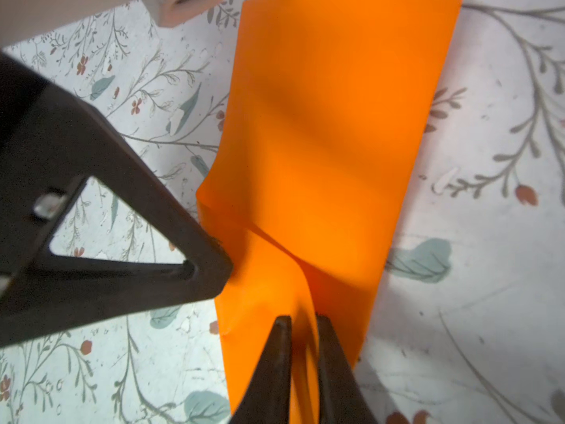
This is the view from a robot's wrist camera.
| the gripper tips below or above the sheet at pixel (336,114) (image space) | below |
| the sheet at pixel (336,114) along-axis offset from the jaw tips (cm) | 5 |
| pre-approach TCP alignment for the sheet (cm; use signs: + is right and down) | 1, -6 |
